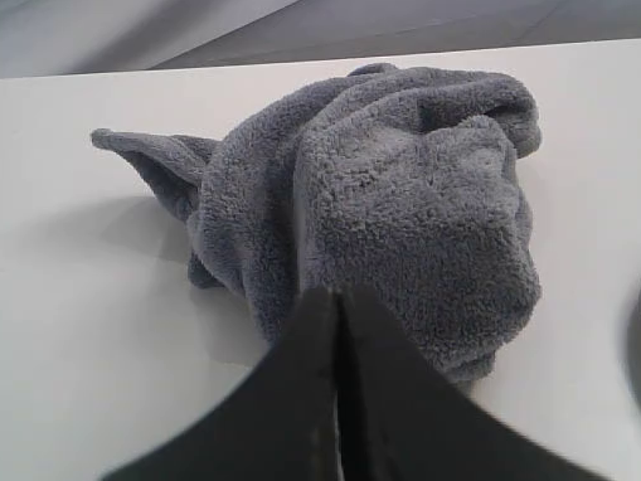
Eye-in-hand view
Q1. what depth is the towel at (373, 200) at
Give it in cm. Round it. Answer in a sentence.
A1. The camera is separated from the towel at (373, 200) by 27 centimeters.

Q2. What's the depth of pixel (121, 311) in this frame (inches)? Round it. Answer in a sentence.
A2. From the viewpoint of this photo, pixel (121, 311) is 15 inches away.

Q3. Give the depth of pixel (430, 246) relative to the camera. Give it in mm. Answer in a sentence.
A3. Relative to the camera, pixel (430, 246) sits at a depth of 262 millimeters.

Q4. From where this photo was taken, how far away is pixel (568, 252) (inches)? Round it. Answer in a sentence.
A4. In camera coordinates, pixel (568, 252) has a depth of 15 inches.

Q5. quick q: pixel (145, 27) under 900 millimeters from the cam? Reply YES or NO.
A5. NO.

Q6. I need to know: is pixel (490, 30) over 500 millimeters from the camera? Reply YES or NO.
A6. YES.

